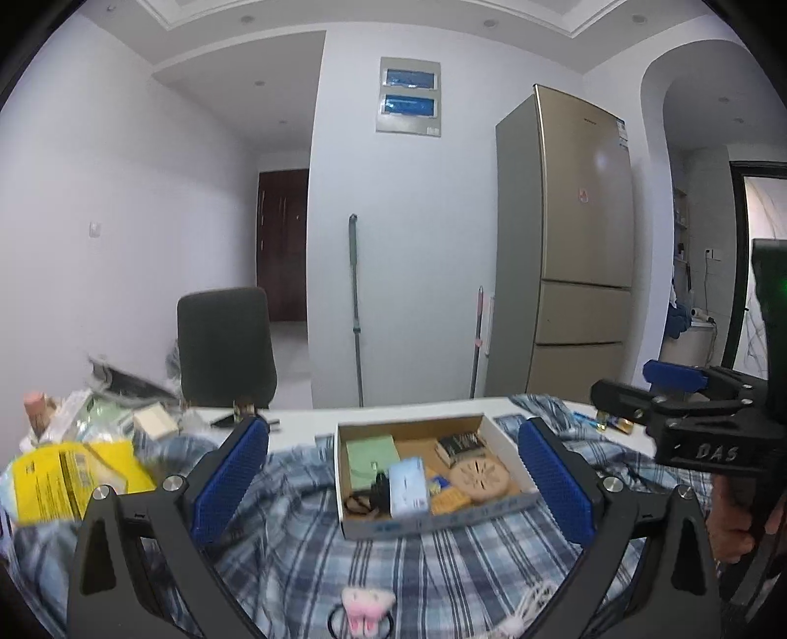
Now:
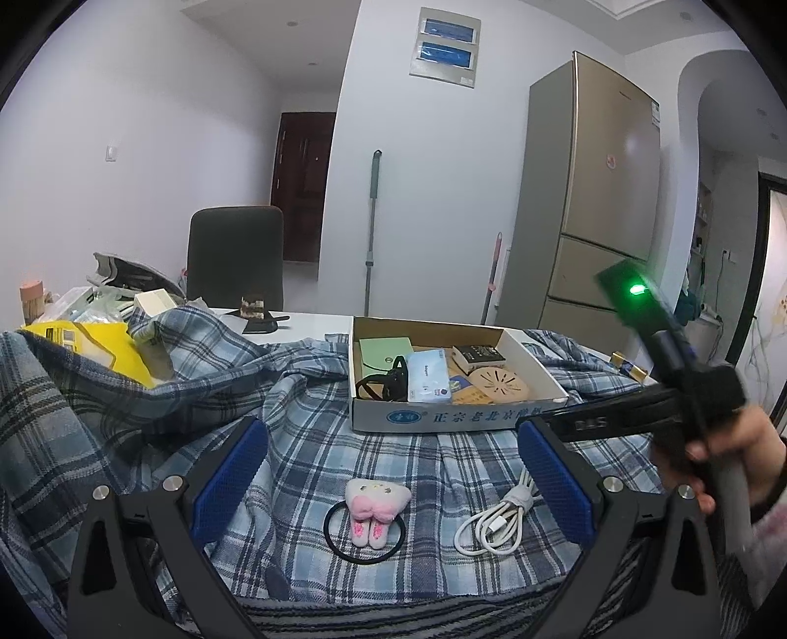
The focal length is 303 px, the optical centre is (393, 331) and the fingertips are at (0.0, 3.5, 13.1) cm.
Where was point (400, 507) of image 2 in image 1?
[386, 608]
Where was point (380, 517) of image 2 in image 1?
[371, 617]
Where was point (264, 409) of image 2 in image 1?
[267, 530]
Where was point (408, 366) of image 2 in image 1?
[389, 481]
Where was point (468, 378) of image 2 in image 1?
[449, 475]
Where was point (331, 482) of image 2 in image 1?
[330, 587]
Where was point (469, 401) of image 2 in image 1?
[447, 505]
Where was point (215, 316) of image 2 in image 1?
[210, 439]
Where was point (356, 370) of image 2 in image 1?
[343, 484]
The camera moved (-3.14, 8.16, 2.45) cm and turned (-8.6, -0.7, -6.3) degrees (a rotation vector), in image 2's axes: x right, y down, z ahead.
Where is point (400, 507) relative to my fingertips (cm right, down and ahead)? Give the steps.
Same point in image 1: (386, 608)
Lens distortion: too large to triangulate
Estimated depth: about 18.1 cm
Right of the camera: about 0.5 cm
Down from the camera: about 12.0 cm
From the fingertips = (right, down, depth) - fingertips = (0.5, 12.0, 18.1) - (0.0, 3.5, 13.1) = (0.5, 8.5, 5.0) cm
Would the fingertips close on that exact spot? no
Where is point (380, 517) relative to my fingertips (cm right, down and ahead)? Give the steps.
Same point in image 1: (371, 617)
Lens distortion: too large to triangulate
Estimated depth: about 17.0 cm
Right of the camera: about -0.8 cm
Down from the camera: about 12.1 cm
From the fingertips = (right, down, depth) - fingertips = (-0.8, 12.1, 17.0) - (0.0, 3.5, 13.1) = (-0.8, 8.6, 3.9) cm
Would the fingertips close on that exact spot? no
